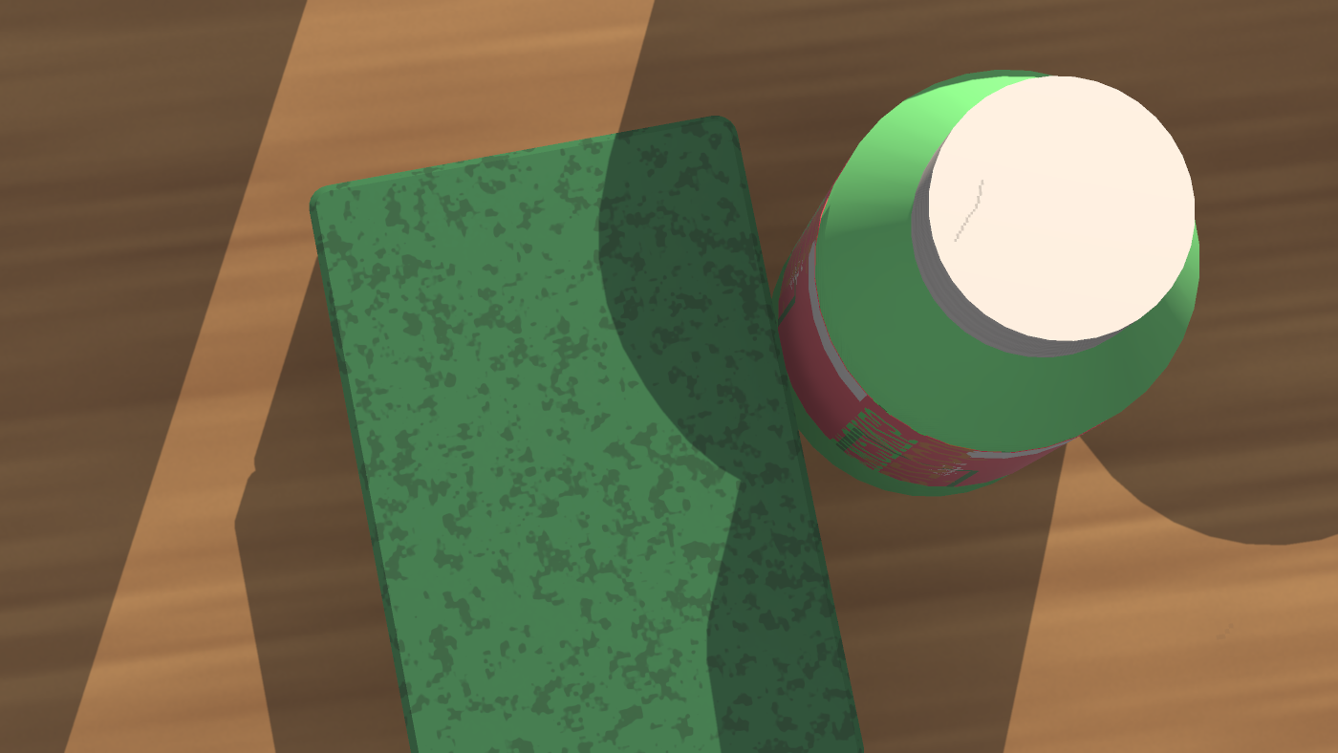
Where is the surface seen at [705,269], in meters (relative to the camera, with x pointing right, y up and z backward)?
(0.005, 0.014, -0.394)

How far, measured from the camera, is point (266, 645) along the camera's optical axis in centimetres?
41.5

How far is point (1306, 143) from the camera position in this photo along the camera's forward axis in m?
0.435

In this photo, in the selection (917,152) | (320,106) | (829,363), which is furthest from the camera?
(320,106)

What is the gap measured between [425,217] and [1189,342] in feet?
0.376

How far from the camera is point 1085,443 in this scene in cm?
42.7

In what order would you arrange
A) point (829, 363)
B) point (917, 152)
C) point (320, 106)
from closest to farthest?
point (917, 152)
point (829, 363)
point (320, 106)

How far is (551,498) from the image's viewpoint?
1.273 feet

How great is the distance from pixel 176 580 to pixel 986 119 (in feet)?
0.476

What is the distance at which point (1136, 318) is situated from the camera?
1.083 ft

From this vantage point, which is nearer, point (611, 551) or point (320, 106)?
point (611, 551)

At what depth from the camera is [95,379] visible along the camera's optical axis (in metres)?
0.418

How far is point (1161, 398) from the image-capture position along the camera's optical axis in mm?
429

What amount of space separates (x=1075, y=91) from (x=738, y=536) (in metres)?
0.085

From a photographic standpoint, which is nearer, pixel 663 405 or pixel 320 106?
pixel 663 405

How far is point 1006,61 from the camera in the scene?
434 mm

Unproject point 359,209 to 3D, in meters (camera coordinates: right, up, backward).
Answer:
(-0.041, 0.022, -0.392)

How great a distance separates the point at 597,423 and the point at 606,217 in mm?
27

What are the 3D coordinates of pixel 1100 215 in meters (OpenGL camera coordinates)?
(0.048, 0.018, -0.331)

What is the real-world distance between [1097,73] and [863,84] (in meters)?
0.034

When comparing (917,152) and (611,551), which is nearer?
(917,152)

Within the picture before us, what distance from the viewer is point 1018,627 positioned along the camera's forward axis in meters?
0.423

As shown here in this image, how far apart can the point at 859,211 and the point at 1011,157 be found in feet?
0.091
